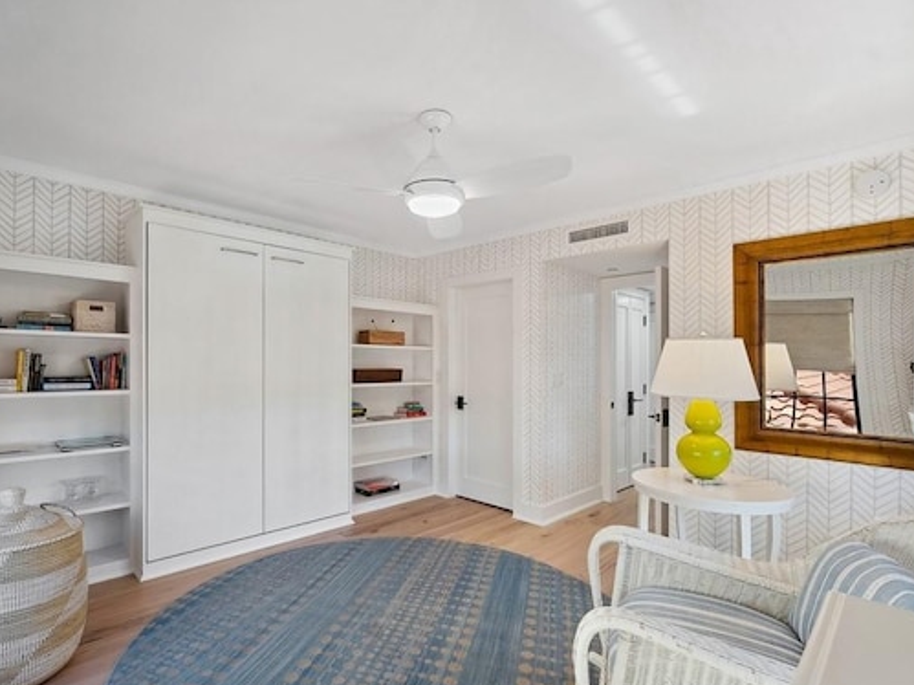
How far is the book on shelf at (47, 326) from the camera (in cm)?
261.9
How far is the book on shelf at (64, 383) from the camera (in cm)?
273.4
